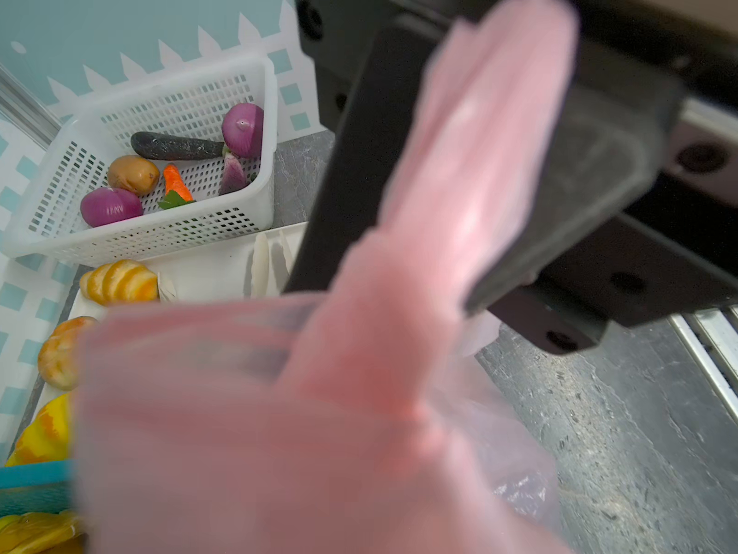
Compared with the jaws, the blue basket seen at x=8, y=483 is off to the left.
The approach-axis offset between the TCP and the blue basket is 79 mm.
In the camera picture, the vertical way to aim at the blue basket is down.
